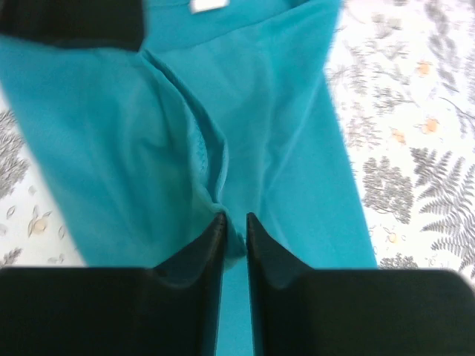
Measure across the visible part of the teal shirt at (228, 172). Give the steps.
True span ≈ 22.4 cm
Edges: (55, 198), (346, 156)
Span in pixels = √((346 - 55)² + (198 - 156)²) = 294 px
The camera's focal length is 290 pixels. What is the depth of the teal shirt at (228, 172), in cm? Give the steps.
Distance from the camera = focal length · true span / span in pixels = 290 · 22.4 / 294 = 22.1 cm
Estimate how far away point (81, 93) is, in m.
0.194
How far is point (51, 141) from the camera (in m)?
0.187
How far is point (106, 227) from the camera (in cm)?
19.6
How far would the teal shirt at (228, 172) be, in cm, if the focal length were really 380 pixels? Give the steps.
Distance from the camera = focal length · true span / span in pixels = 380 · 22.4 / 294 = 29.0 cm
